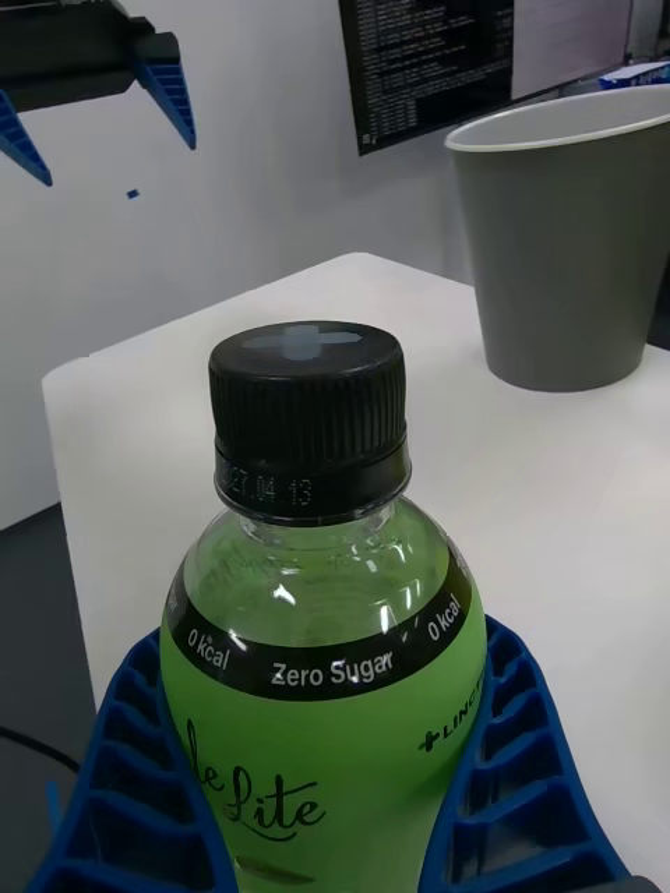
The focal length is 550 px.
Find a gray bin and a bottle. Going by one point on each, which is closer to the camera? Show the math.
Gray bin: at (568, 233), depth ≈ 43.6 cm
Bottle: at (324, 667), depth ≈ 10.0 cm
Compare the depths: 10.0 < 43.6
Closer: bottle
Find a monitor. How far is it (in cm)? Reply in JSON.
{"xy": [401, 70], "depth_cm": 147.6}
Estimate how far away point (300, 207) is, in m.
1.843
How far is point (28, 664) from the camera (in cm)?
135.3
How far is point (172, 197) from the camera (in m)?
1.635
